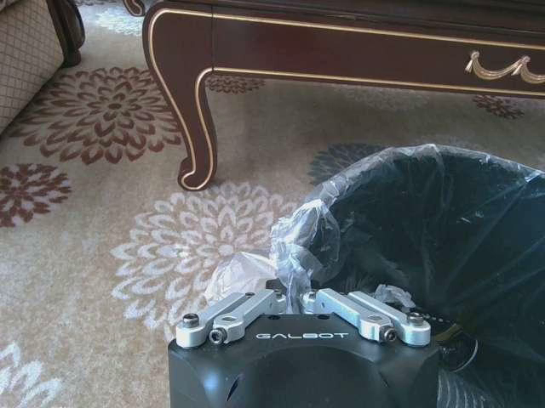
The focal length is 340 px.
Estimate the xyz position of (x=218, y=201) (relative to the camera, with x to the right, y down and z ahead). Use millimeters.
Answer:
(-136, -19, 827)

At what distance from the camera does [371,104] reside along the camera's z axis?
1.28 meters

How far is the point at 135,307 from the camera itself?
611 millimetres

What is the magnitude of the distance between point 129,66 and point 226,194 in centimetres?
79.2

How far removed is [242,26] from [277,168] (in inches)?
16.66

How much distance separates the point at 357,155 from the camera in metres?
1.03

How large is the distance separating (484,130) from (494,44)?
71.3 centimetres

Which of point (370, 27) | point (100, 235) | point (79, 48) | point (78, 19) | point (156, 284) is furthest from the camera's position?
point (79, 48)

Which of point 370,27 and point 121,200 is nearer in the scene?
point 370,27

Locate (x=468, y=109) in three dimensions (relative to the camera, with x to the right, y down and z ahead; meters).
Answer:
(0.793, -0.406, 1.356)

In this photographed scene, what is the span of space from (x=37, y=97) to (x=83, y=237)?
64.0 centimetres

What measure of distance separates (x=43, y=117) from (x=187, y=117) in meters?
0.58

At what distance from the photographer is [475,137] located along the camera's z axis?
1202mm

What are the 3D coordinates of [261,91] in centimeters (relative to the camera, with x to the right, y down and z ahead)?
(-4.8, -44.2, 125.9)

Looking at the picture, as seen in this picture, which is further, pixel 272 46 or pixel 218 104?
pixel 218 104

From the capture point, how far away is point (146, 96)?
1134 millimetres

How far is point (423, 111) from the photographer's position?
129.8 centimetres

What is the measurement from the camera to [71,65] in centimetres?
120.6

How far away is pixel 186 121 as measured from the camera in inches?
27.71

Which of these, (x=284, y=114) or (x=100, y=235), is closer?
(x=100, y=235)

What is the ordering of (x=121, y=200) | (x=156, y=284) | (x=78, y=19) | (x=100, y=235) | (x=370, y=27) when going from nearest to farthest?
(x=370, y=27) → (x=156, y=284) → (x=100, y=235) → (x=121, y=200) → (x=78, y=19)

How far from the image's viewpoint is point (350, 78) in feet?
2.17

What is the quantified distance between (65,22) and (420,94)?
1.35 m
